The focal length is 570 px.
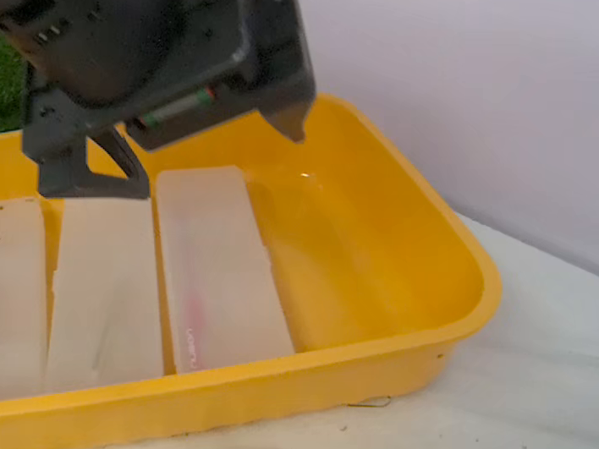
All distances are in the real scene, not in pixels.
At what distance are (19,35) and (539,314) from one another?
369 millimetres

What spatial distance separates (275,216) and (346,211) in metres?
0.053

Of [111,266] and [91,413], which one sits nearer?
[91,413]

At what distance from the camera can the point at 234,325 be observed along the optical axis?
14.32 inches

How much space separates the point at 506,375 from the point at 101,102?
293 millimetres

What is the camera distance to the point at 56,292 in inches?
14.16

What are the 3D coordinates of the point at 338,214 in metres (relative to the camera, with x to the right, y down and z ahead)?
(0.024, -0.007, 0.480)

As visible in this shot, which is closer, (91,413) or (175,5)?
(175,5)

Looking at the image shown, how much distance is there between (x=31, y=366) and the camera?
12.34 inches

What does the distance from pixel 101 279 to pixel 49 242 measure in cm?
6.4

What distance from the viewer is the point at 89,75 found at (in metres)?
0.206

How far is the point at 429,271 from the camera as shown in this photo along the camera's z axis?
15.47 inches

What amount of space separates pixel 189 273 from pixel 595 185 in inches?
11.19

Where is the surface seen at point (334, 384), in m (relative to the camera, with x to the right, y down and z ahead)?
(0.015, 0.081, 0.331)

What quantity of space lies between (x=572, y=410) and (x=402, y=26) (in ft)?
0.930

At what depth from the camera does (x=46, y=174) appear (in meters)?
0.253

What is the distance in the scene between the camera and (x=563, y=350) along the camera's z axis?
1.376ft

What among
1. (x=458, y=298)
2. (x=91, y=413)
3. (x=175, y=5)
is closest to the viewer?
(x=175, y=5)

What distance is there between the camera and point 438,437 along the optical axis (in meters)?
0.354

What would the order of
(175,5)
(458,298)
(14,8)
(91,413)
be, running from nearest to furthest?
(14,8) → (175,5) → (91,413) → (458,298)

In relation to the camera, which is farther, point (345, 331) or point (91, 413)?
point (345, 331)

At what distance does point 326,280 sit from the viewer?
43.0 centimetres

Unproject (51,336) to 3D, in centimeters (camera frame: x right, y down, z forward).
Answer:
(-15.5, 6.6, 33.4)
